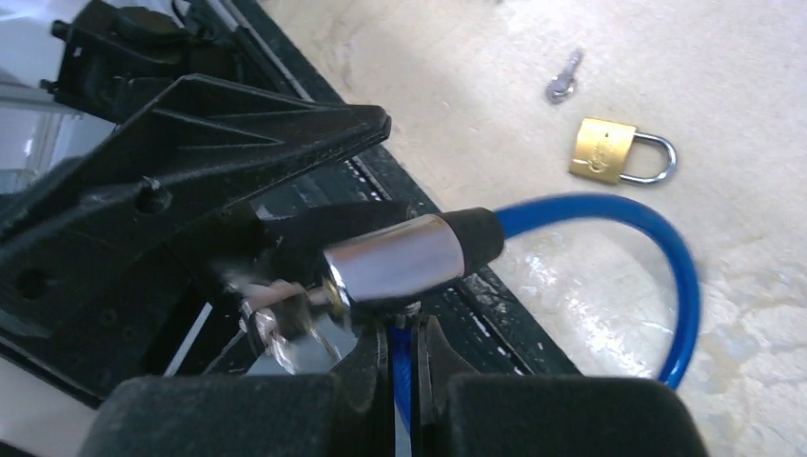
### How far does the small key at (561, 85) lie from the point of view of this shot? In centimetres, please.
27.0 centimetres.

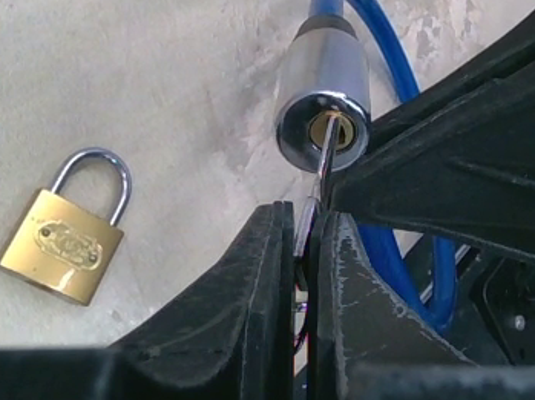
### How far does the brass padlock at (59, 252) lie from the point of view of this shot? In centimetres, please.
23.9 centimetres.

